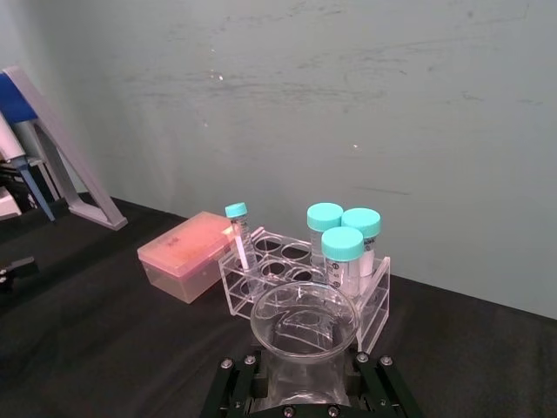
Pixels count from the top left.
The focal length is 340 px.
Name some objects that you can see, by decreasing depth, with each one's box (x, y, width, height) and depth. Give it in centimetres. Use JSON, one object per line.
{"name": "grey pipette stand", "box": [3, 67, 124, 163], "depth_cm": 53.0}
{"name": "pink plastic box", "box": [138, 212, 95, 91], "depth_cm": 39.6}
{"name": "tube with teal cap", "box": [225, 202, 40, 98], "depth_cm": 34.7}
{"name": "tube with teal cap", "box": [307, 202, 37, 66], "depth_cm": 31.4}
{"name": "tube with teal cap", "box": [341, 208, 40, 69], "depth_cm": 29.7}
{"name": "tube with teal cap", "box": [322, 226, 42, 73], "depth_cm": 27.0}

